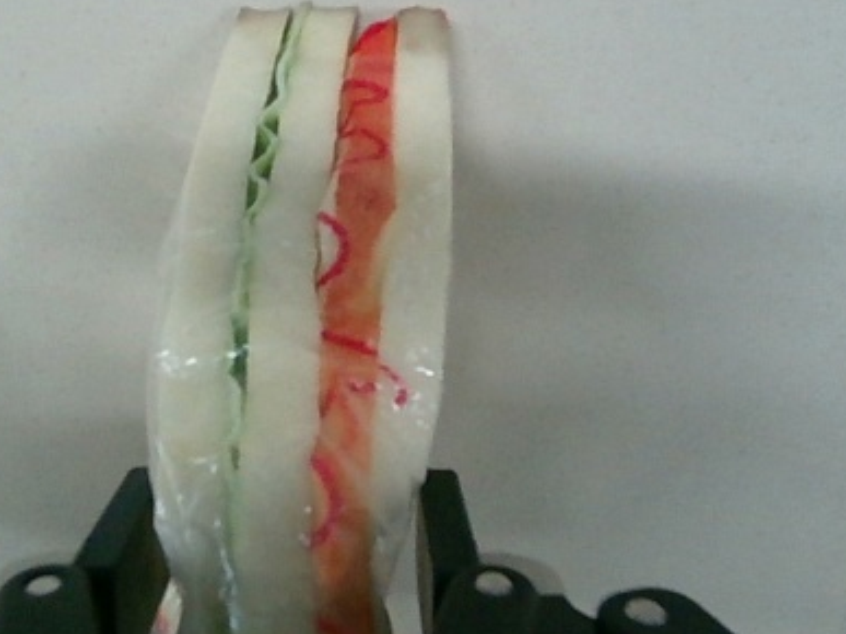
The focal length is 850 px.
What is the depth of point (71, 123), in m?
0.193
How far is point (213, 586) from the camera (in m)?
0.132
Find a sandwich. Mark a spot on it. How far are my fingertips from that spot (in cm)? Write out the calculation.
Where the fingertips would meet: at (297, 508), depth ≈ 16.3 cm
Sandwich: at (311, 357), depth ≈ 13.6 cm
Ahead = object depth - fingertip depth = 13.6 - 16.3 = -2.7 cm
Right of the fingertips ≈ 0.4 cm
Down from the fingertips ≈ -3.3 cm
Total distance = √(ahead² + right² + down²) = √((-2.7)² + 0.4² + (-3.3)²) = 4.3 cm
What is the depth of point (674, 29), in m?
0.190
